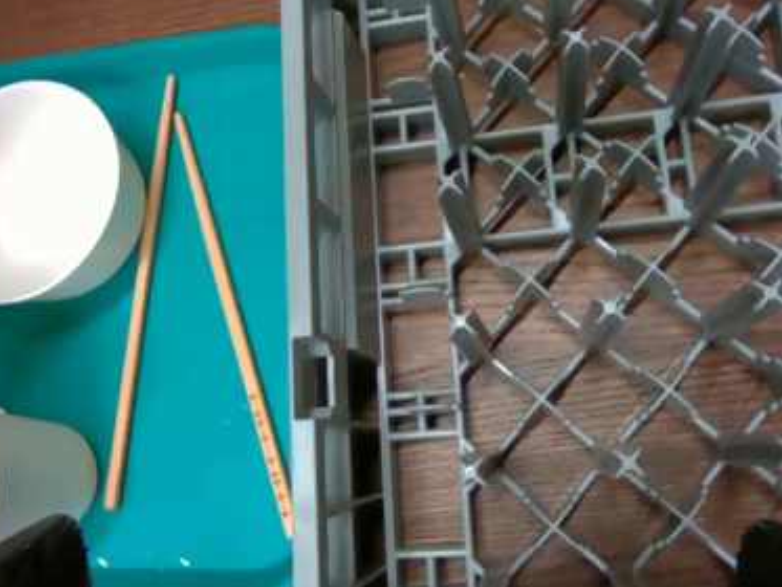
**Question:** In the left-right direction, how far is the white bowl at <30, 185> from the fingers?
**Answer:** left 8 in

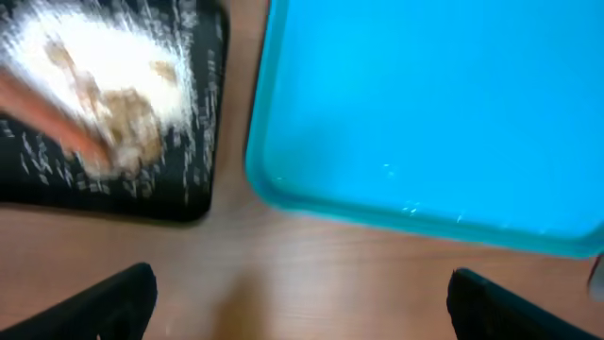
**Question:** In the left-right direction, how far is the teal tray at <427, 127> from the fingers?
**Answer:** right 5 in

